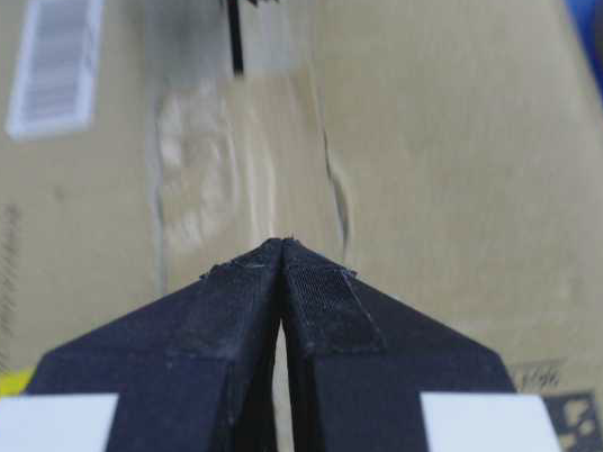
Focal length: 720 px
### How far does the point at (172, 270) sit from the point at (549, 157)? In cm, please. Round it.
11

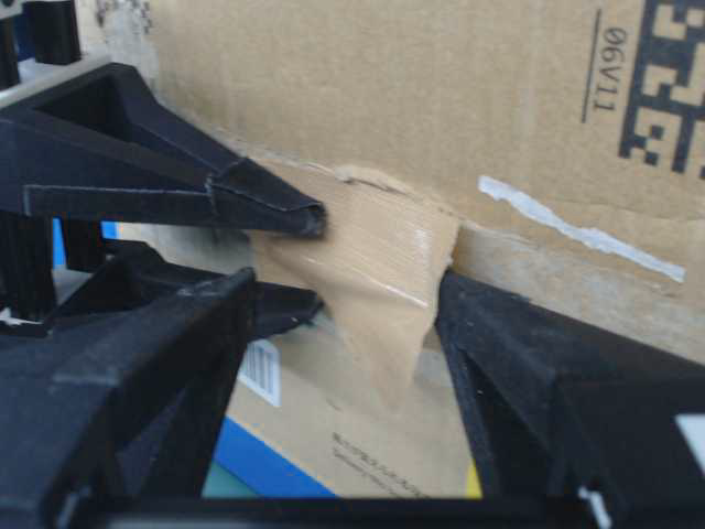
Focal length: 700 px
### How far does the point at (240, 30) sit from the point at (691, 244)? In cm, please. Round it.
11

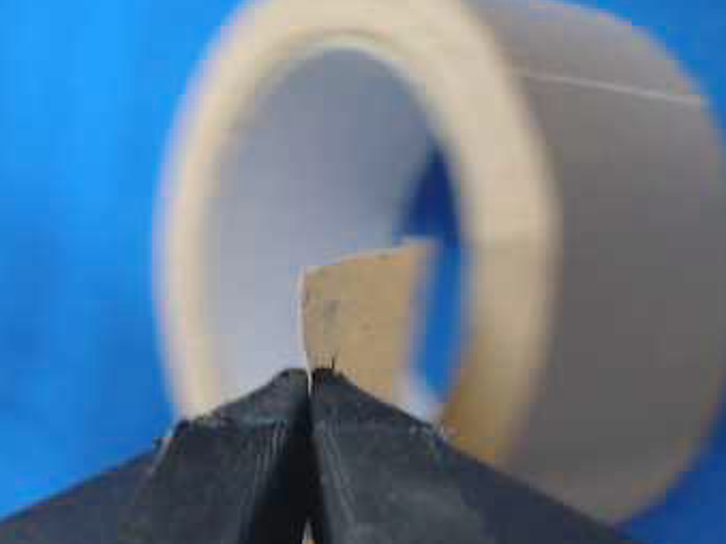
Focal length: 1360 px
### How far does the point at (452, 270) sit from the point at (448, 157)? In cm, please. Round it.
2

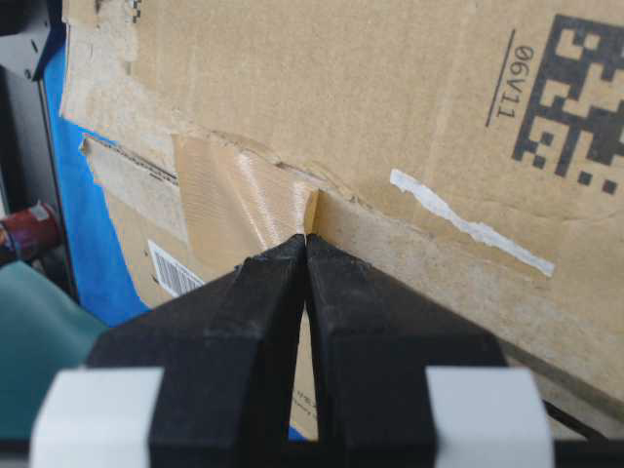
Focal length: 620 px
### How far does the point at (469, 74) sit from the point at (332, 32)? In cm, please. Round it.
4

